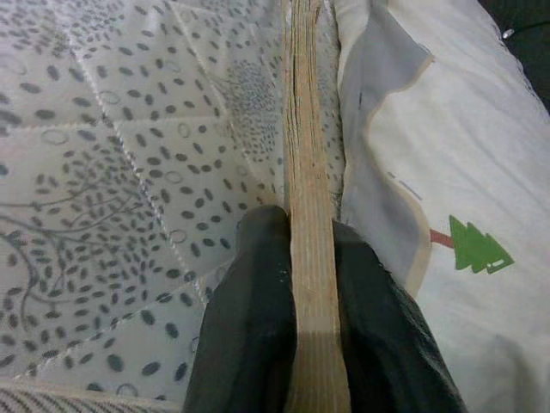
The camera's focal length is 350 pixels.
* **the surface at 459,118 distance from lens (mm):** 285
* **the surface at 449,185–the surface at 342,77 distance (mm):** 214
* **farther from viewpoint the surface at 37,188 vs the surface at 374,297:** surface at 37,188
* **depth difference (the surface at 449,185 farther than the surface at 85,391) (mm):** 119
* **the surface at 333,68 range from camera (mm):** 409
